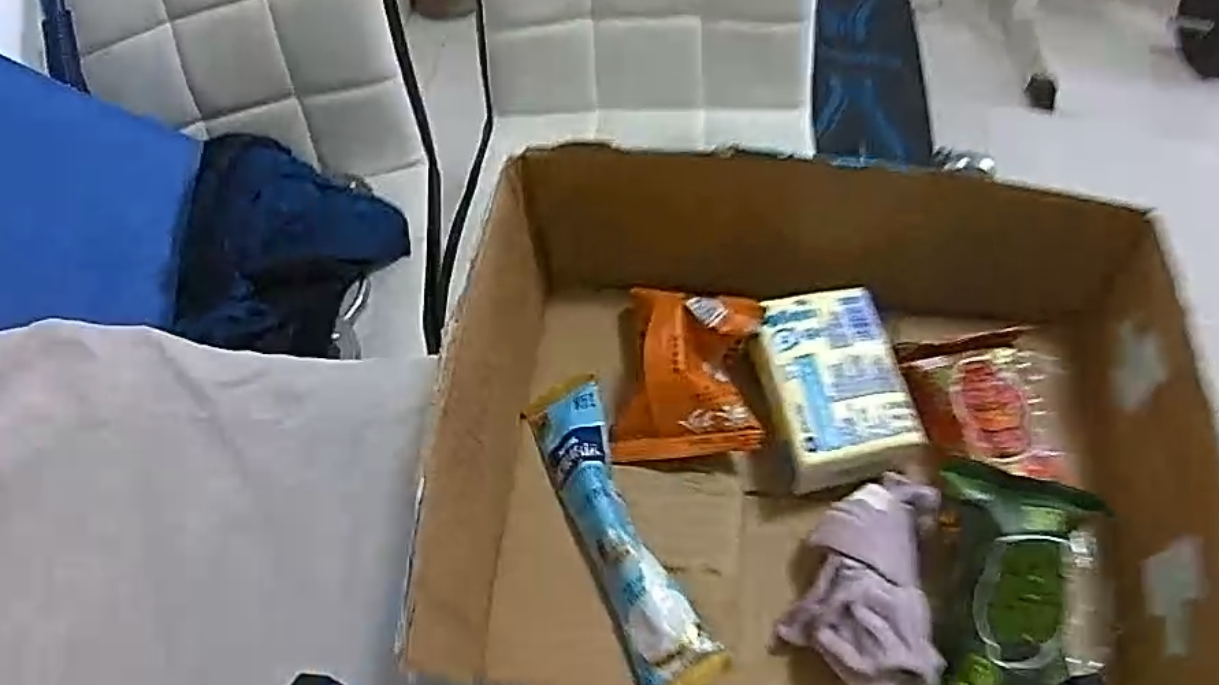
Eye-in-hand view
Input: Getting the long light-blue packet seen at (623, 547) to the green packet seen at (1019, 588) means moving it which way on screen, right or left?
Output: right
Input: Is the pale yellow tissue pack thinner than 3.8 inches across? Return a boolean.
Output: true
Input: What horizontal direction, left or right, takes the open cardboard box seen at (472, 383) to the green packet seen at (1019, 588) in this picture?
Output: right
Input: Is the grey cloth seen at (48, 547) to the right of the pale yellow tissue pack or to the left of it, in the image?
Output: left
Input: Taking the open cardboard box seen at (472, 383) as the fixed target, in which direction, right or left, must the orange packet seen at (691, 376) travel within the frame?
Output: left
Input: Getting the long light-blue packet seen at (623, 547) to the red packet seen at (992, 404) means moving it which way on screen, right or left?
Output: right
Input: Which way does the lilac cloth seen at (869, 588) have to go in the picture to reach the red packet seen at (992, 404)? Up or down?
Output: up
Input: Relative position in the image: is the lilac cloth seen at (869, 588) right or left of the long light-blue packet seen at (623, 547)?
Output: right
